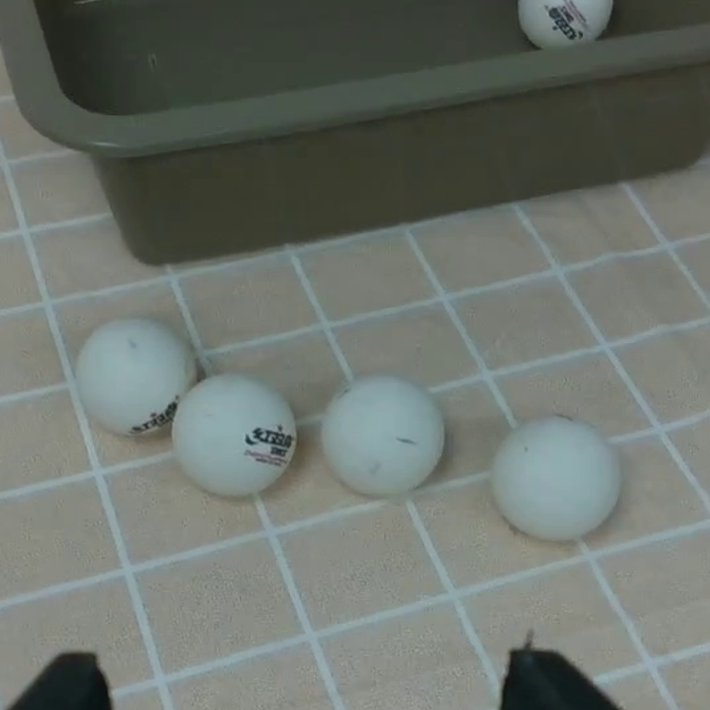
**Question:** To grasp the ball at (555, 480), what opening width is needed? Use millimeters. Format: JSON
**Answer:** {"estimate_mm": 39}

